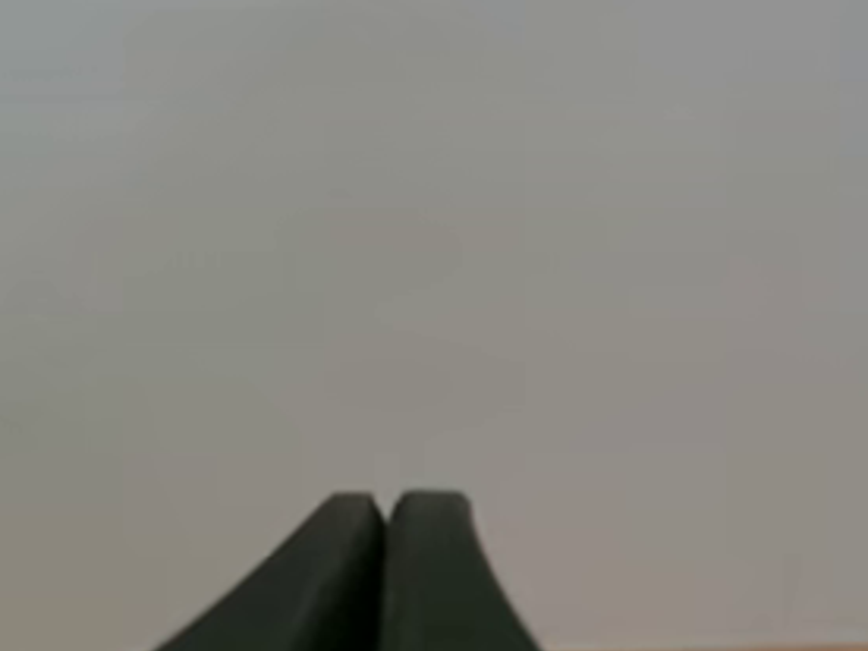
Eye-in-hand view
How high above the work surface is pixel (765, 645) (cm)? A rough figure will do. About 0 cm
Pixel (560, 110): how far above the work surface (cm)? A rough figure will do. About 22 cm
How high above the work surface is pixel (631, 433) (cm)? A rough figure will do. About 10 cm
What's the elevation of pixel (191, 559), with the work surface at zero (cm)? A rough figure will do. About 4 cm
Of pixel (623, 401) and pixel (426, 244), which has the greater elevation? Pixel (426, 244)
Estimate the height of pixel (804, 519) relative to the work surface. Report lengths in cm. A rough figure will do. About 6 cm
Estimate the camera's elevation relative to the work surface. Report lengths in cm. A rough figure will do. About 36 cm
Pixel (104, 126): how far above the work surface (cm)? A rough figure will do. About 22 cm
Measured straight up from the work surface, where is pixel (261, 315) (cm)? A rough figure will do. About 15 cm
